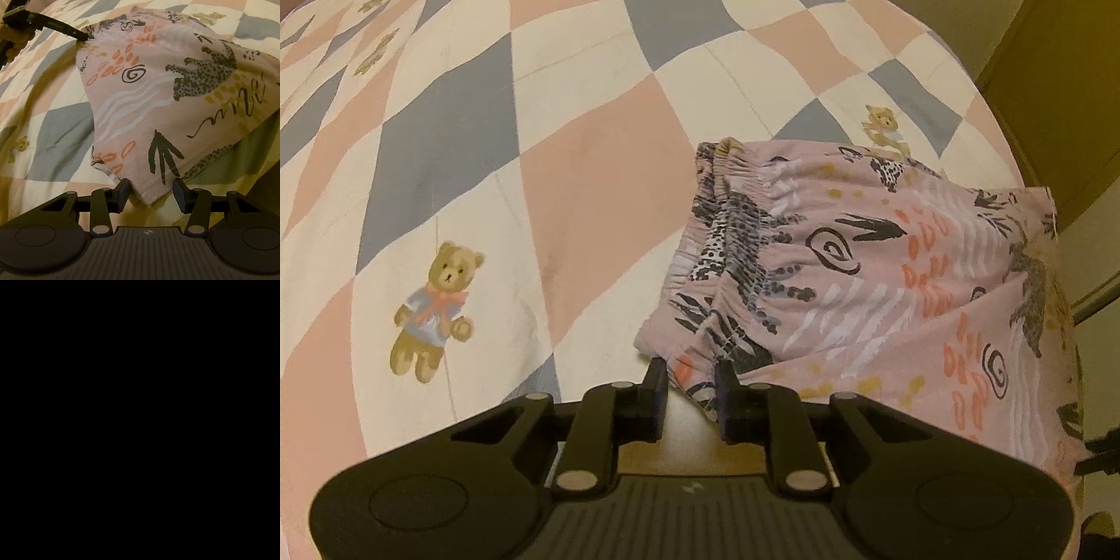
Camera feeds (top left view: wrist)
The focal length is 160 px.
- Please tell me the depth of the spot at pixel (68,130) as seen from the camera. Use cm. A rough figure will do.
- 23 cm or so.
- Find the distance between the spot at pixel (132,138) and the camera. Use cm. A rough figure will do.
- The camera is 19 cm from the spot at pixel (132,138).
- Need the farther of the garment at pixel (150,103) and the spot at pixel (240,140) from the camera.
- The garment at pixel (150,103), I'd say.
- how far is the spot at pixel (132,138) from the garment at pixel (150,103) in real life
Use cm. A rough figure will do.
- I'd say 5 cm.
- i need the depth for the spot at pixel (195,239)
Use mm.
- 48 mm or so.
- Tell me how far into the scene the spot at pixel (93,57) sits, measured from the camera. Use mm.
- Looks like 244 mm.
